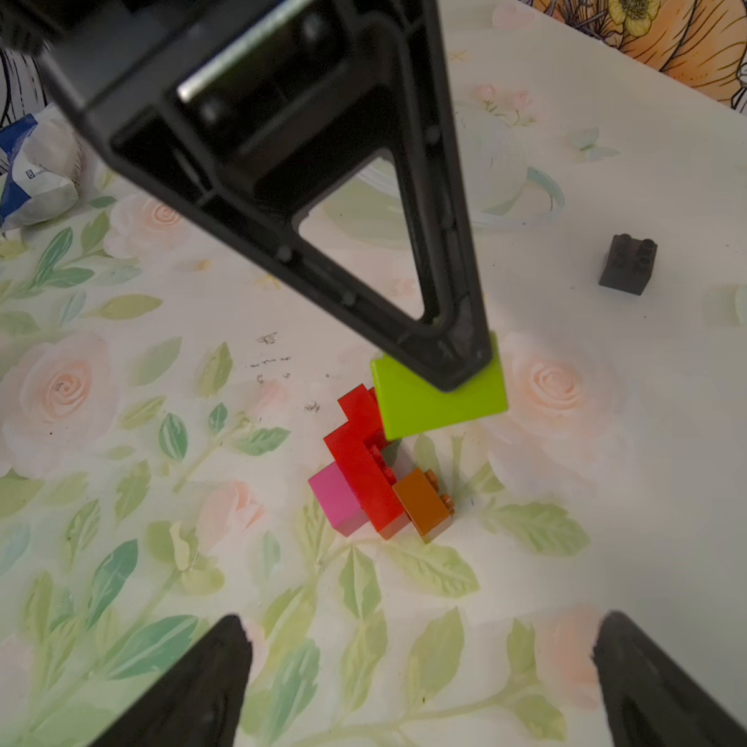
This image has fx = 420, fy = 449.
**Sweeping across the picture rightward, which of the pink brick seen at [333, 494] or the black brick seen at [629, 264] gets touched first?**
the pink brick

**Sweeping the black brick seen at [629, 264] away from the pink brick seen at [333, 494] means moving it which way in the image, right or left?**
right

